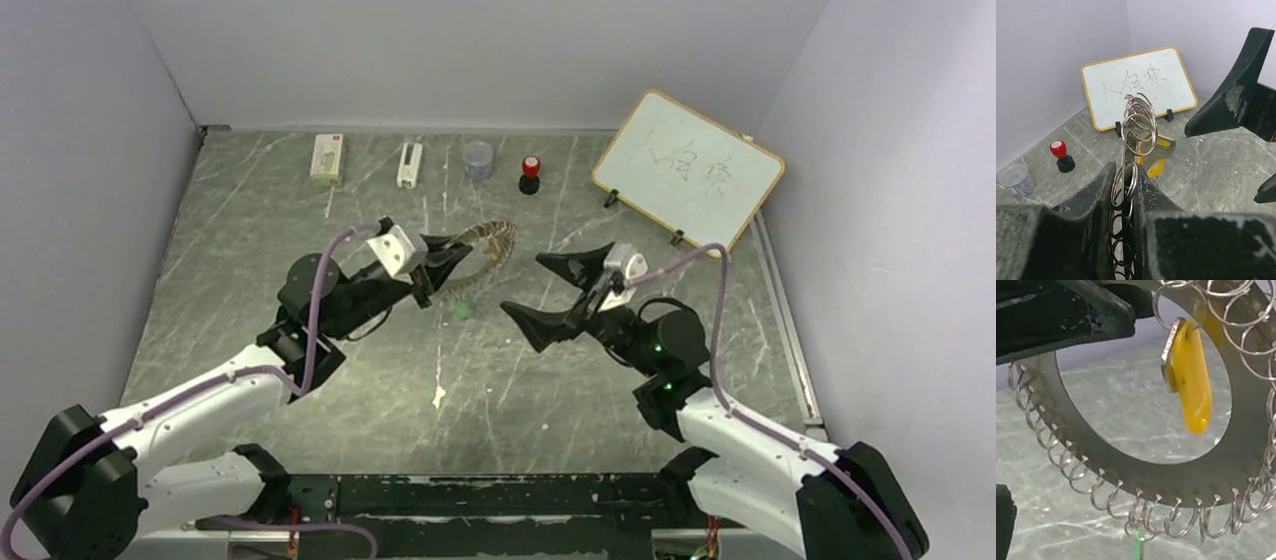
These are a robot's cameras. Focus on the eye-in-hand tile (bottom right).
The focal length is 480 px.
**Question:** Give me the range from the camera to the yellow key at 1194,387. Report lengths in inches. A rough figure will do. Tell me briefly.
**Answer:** From the viewpoint of this photo, the yellow key at 1194,387 is 7 inches away.

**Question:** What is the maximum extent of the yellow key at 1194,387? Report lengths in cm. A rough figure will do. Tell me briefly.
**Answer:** Taking its longest dimension, the yellow key at 1194,387 measures about 4 centimetres.

